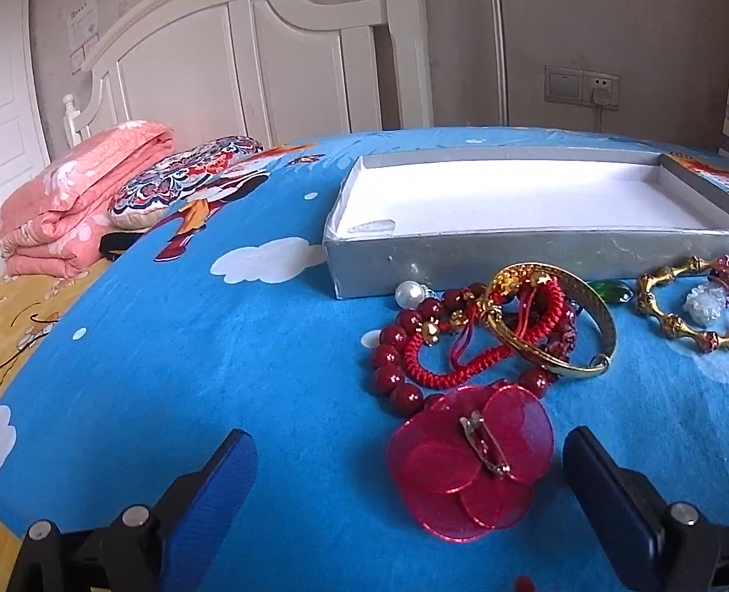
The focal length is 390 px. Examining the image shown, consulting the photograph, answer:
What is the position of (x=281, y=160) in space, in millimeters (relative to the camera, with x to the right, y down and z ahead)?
(-108, -173, 476)

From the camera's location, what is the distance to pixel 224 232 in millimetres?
315

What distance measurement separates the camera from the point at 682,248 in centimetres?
16.0

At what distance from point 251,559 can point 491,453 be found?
7.8 centimetres

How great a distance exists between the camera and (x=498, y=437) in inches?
3.79

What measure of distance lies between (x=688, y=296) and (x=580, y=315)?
0.061m

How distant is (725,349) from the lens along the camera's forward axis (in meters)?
0.124

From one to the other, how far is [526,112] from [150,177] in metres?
0.828

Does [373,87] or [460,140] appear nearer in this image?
[460,140]

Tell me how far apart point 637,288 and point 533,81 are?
0.785 meters

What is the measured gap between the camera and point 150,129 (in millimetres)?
1027

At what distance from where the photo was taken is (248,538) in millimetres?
101

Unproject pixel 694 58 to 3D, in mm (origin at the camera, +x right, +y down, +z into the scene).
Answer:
(712, -570, 525)

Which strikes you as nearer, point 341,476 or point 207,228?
point 341,476

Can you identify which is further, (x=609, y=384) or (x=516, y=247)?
(x=516, y=247)

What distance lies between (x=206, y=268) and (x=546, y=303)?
219 mm

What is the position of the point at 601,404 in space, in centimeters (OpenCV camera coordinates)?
(8.5, 3.8, 12.0)

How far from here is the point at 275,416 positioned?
0.143 m

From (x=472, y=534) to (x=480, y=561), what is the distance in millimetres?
13

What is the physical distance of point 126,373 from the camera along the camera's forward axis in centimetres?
18.0

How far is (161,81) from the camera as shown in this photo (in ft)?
3.334

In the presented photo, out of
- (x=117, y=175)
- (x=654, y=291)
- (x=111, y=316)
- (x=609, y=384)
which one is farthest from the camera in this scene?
(x=117, y=175)

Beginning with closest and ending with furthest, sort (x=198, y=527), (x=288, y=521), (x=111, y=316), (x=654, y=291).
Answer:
(x=198, y=527), (x=288, y=521), (x=654, y=291), (x=111, y=316)
